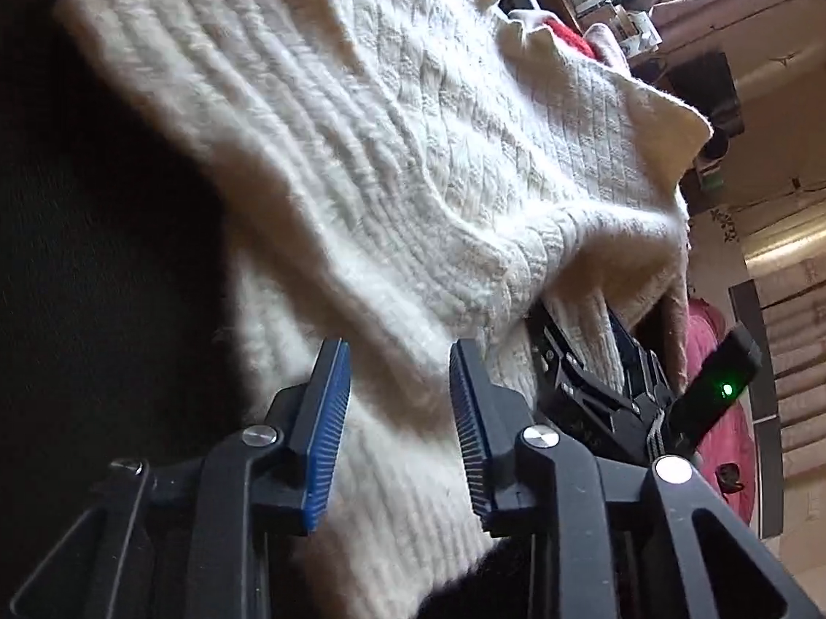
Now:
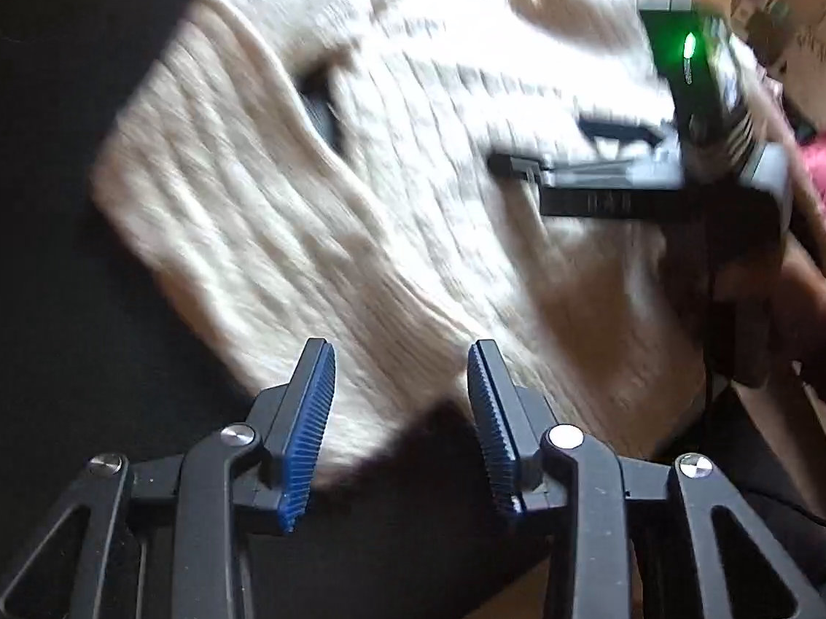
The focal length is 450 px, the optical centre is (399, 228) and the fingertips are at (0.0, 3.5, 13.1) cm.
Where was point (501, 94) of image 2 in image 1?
[452, 107]
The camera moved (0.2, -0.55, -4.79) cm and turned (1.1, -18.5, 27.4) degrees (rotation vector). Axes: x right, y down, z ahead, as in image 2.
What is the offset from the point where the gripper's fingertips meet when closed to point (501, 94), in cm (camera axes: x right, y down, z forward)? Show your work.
Same point in image 1: (452, 107)
Lens distortion: too large to triangulate
Estimated depth ≈ 30.5 cm
Right of the camera ≈ 7.3 cm
Down from the camera ≈ -9.6 cm
Offset = (right, down, depth) - fingertips = (7.3, -9.6, 30.5) - (0.0, 3.5, 13.1) = (7.3, -13.1, 17.4) cm
Between the fingers? no
